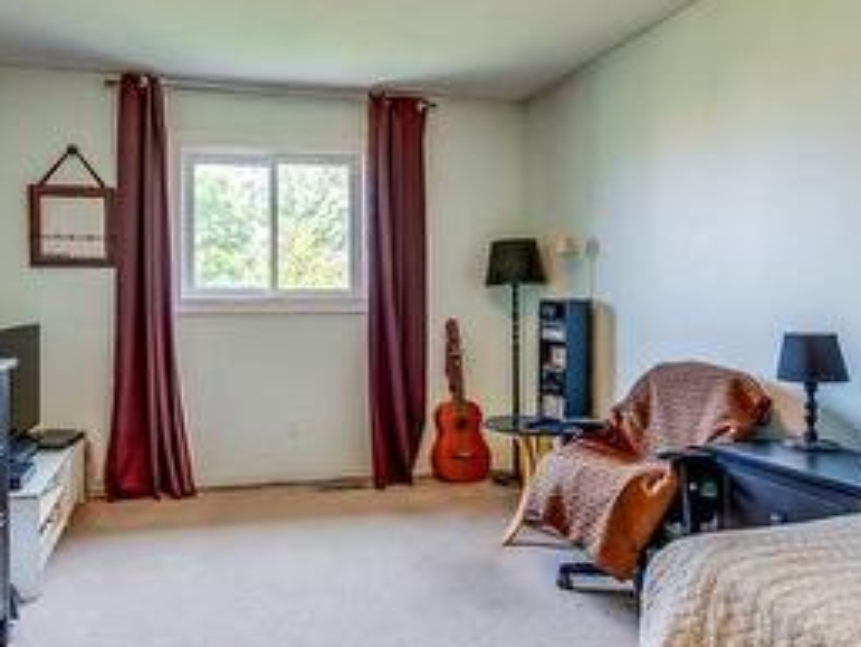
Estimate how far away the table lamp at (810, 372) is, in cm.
245.5
